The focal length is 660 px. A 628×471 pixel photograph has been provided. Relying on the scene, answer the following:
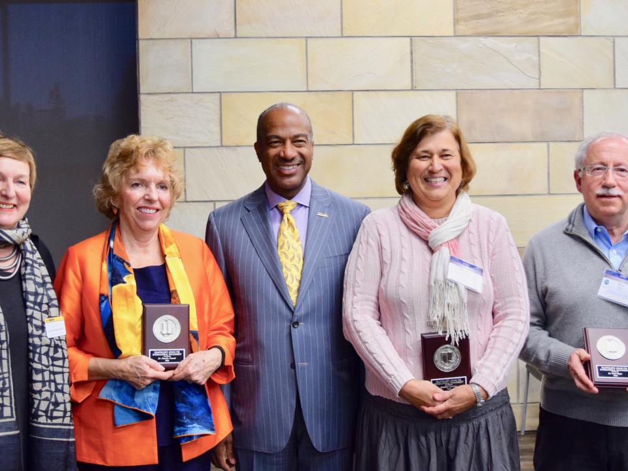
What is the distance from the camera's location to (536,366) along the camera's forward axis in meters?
2.55

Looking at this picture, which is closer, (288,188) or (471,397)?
(471,397)

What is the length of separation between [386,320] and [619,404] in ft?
3.03

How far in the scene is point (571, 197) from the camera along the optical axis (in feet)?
15.5

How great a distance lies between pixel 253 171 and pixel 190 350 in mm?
2297

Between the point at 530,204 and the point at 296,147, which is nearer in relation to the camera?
the point at 296,147

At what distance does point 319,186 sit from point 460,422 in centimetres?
108

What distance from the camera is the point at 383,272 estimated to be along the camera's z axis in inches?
94.2

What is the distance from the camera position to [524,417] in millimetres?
4629

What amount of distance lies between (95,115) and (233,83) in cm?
130

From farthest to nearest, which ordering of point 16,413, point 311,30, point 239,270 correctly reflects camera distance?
point 311,30 → point 239,270 → point 16,413

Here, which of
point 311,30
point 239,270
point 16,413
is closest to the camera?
point 16,413

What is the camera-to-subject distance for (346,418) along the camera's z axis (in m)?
2.54

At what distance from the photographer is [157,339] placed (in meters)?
2.18

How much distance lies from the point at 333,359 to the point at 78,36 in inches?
144

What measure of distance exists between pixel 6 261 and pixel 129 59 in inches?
127

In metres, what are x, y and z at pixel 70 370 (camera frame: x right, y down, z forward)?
(-0.83, 0.46, 2.22)

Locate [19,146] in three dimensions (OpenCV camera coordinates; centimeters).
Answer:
(-100, -30, 220)

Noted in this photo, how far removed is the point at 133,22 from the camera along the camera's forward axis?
197 inches

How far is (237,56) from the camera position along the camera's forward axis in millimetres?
4407

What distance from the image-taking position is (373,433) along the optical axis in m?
2.39

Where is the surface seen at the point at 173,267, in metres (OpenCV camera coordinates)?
(-0.51, 0.12, 2.35)

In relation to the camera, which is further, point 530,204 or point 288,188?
point 530,204
